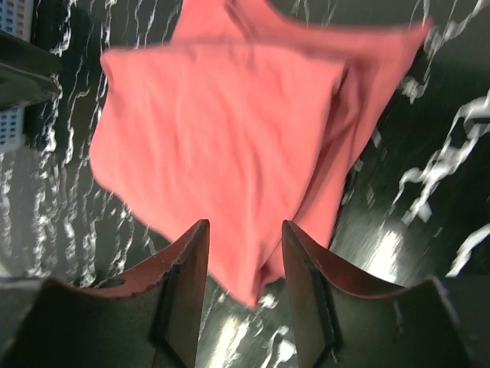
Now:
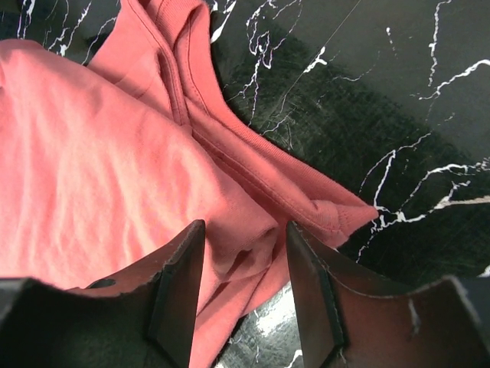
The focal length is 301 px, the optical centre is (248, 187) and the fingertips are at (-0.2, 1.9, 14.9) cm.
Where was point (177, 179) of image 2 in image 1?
[271, 73]
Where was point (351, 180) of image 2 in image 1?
[403, 15]
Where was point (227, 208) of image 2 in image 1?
[315, 67]
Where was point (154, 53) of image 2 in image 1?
[222, 5]
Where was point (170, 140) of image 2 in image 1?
[256, 48]
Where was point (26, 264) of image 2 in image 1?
[170, 192]
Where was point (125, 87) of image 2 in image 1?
[205, 41]
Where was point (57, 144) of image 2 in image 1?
[170, 97]
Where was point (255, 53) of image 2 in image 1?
out of view
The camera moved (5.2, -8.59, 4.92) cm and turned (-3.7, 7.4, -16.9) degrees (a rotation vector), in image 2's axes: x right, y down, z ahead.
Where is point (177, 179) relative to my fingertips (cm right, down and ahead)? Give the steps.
In image 1: (271, 73)
Lens distortion: small
Corrected for the turn = (271, 73) rotated by (3.7, -7.4, 16.9) degrees = (268, 58)
Shift in y = 58 - 179 = -121 px
Pixels from centre = 58 - 187 = -129 px
Depth = (focal length * move down - pixels from centre * move ahead) / shift = (301 * (-8.59) - (-129) * 4.92) / (-121) = (-2585.59 - (-634.68)) / (-121) = -1950.91 / (-121) = 16.1 cm
Right of the camera = (x - centre x) * depth / focal length = (177 - 248) * 16.1 / 301 = -3.8 cm
Down from the camera = (y - centre y) * depth / focal length = (179 - 187) * 16.1 / 301 = -0.4 cm
From the fingertips = (right, down, depth) - fingertips = (-3.8, -0.4, 16.1) - (-0.2, 1.9, 14.9) = (-3.6, -2.3, 1.2) cm
If I closed now, would that point be between the fingertips? no
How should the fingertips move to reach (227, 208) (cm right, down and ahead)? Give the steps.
In image 1: (315, 67)
Lens distortion: small
Corrected for the turn = (315, 67) rotated by (3.7, -7.4, 16.9) degrees = (311, 67)
Shift in y = 67 - 208 = -141 px
Pixels from centre = 67 - 187 = -120 px
Depth = (focal length * move down - pixels from centre * move ahead) / shift = (301 * (-8.59) - (-120) * 4.92) / (-141) = (-2585.59 - (-590.4)) / (-141) = -1995.19 / (-141) = 14.2 cm
Right of the camera = (x - centre x) * depth / focal length = (227 - 248) * 14.2 / 301 = -1.0 cm
Down from the camera = (y - centre y) * depth / focal length = (208 - 187) * 14.2 / 301 = 1.0 cm
From the fingertips = (right, down, depth) - fingertips = (-1.0, 1.0, 14.2) - (-0.2, 1.9, 14.9) = (-0.8, -0.9, -0.7) cm
If I closed now, would that point be between the fingertips? maybe
